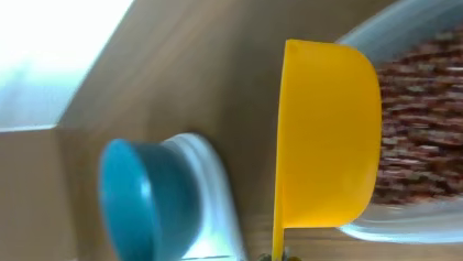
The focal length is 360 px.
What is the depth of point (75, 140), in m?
0.952
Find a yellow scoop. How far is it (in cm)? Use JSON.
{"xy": [329, 120], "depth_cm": 10.3}
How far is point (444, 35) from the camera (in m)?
0.194
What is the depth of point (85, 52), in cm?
72.2
